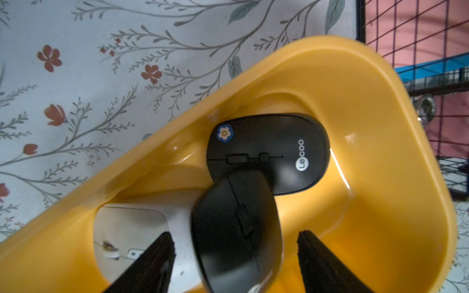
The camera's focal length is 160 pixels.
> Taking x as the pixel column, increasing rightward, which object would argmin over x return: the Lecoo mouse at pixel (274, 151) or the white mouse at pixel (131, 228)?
The white mouse
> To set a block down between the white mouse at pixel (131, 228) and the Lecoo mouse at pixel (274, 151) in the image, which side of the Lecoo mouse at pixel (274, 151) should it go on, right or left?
Left
